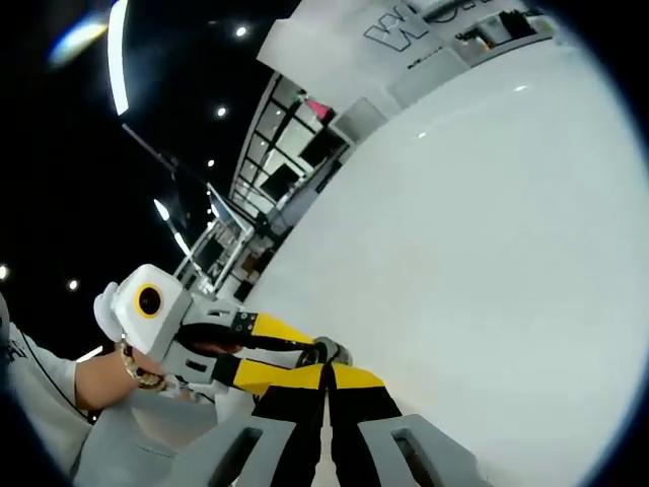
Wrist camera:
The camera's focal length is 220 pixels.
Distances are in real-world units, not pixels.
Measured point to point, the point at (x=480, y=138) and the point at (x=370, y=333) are 24.6 centimetres apart.
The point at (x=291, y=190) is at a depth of 272.9 centimetres.
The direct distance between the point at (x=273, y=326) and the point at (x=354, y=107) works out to 173.4 centimetres.
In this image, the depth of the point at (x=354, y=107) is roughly 134.7 centimetres.
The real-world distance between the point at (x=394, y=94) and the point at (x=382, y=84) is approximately 131.2 centimetres.
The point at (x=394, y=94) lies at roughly 82.6 centimetres from the camera.
